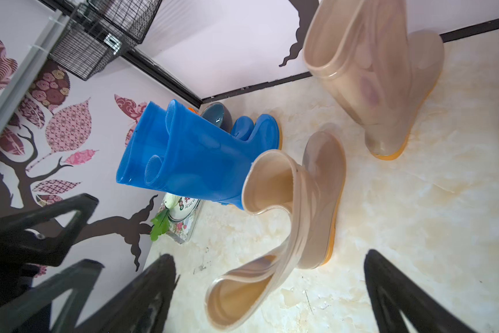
Measured from the fingertips, the blue rain boot seen at (200, 168) is 24 centimeters away.
The lateral offset of the beige boot seen at (377, 67) from the gripper fingertips is 11 centimeters to the right.
To bring the jaws onto the beige boot seen at (377, 67) vertically in the wrist view, the gripper should travel 7 centimeters up.
In the pointing direction, the distance still to close between the jaws and the beige boot seen at (377, 67) is 16 centimeters.
